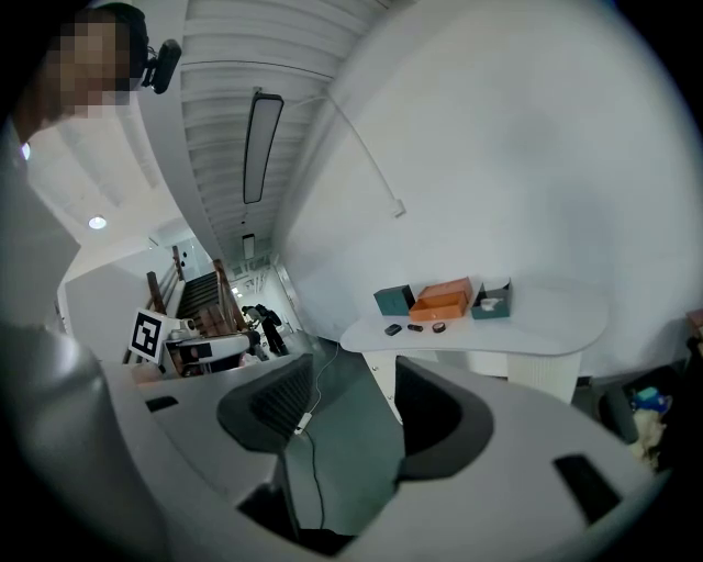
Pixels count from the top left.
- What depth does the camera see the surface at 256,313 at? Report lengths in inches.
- It's 170.2 inches away.
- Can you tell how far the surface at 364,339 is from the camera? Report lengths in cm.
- 79.7 centimeters.
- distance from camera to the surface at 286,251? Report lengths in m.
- It's roughly 3.029 meters from the lens.
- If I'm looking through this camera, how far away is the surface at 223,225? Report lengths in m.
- 2.181 meters.
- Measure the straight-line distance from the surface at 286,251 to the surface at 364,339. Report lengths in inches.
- Estimated: 107.2 inches.
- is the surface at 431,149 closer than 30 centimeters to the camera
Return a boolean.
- false
